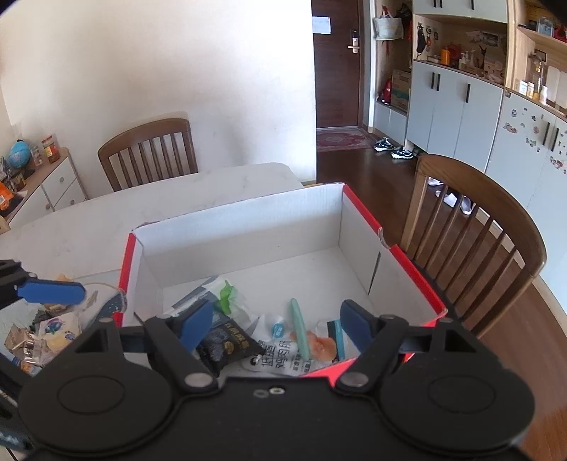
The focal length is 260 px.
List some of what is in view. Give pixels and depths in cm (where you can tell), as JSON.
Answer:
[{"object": "box", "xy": [248, 227], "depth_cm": 32.7}, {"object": "wooden chair", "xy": [478, 227]}, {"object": "black packet", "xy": [227, 342], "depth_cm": 23.3}]

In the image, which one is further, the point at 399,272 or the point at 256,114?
the point at 256,114

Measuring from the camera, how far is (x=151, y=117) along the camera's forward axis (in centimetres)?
101.6

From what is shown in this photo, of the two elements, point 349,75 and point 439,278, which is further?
point 349,75

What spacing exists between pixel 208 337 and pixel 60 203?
1.188 metres

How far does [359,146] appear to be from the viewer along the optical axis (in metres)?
2.462

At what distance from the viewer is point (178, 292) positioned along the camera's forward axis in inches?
13.50

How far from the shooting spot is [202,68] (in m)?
0.929

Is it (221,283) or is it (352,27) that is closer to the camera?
(221,283)

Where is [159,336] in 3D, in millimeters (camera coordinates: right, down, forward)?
(-39, 31, 77)

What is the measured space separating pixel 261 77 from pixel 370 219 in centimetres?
104.2

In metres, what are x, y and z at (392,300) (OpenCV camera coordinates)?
(0.122, 0.062, 0.256)

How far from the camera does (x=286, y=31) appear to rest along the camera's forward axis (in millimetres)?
879

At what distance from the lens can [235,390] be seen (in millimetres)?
52

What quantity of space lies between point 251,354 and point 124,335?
0.621 ft

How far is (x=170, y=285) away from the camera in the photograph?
350 mm

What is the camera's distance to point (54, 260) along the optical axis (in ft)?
1.366

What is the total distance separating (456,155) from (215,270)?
6.631 ft
